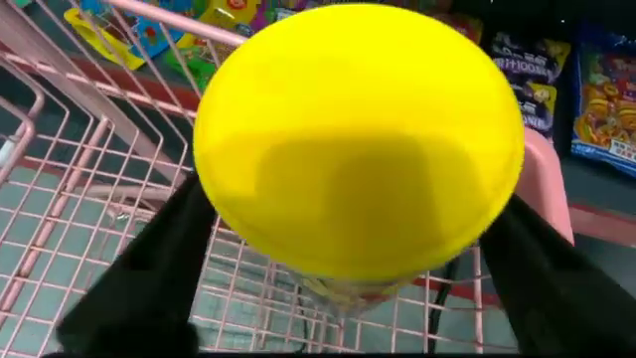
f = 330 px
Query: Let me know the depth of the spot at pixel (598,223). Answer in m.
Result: 0.417
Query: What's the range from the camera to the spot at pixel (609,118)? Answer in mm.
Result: 425
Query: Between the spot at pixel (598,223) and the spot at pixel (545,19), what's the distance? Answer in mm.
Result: 308
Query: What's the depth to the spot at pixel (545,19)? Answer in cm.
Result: 48.7
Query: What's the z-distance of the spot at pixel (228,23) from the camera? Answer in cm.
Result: 44.0
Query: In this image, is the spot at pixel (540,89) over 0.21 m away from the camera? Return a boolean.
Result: true
